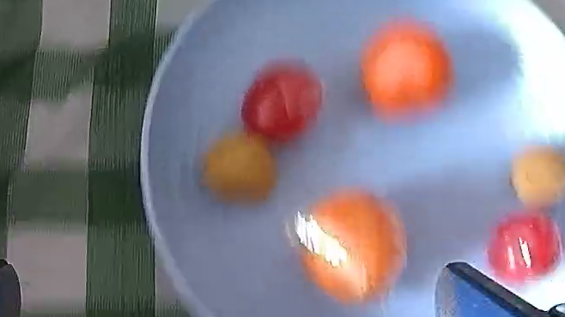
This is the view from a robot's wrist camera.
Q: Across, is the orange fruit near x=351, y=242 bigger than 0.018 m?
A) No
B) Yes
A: B) Yes
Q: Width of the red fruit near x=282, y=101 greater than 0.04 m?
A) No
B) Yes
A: A) No
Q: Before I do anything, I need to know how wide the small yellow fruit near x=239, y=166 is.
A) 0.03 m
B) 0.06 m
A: A) 0.03 m
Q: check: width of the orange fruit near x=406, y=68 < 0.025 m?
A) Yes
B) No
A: B) No
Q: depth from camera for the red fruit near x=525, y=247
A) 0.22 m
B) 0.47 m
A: A) 0.22 m
